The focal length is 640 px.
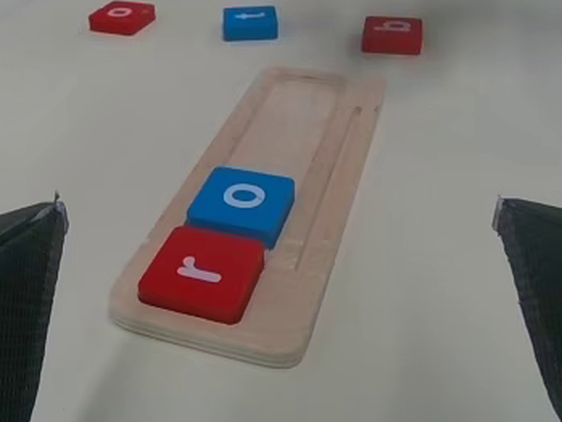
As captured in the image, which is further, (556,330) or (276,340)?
(276,340)

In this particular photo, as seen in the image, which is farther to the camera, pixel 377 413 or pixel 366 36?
pixel 366 36

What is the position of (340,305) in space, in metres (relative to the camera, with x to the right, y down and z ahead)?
(0.020, 0.031, 0.218)

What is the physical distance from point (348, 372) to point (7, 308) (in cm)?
13.4

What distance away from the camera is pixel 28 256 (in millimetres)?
86

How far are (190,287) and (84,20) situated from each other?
28.5 cm

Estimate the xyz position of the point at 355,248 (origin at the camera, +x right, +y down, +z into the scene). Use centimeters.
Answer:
(2.7, 1.3, 24.0)

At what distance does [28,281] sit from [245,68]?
292 mm

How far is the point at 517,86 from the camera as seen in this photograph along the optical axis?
0.34 metres

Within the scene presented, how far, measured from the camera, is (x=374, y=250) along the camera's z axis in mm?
240

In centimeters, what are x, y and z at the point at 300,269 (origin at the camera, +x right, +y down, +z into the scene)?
(0.7, 2.0, 22.6)

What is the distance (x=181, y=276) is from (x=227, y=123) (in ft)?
0.37

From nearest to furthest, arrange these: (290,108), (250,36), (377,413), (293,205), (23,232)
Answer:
1. (23,232)
2. (377,413)
3. (293,205)
4. (290,108)
5. (250,36)

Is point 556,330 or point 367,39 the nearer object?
point 556,330

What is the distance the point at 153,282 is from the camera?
21.4 centimetres

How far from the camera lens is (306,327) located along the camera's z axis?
207 millimetres

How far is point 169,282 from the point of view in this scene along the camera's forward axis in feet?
0.70

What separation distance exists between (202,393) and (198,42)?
0.848 ft

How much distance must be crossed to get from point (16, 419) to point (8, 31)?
39.1cm

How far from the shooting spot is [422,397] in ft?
0.62

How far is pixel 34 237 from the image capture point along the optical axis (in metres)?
0.09

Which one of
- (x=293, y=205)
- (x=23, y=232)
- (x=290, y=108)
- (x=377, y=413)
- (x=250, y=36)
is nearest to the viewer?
(x=23, y=232)

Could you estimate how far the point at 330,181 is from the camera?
26.8cm
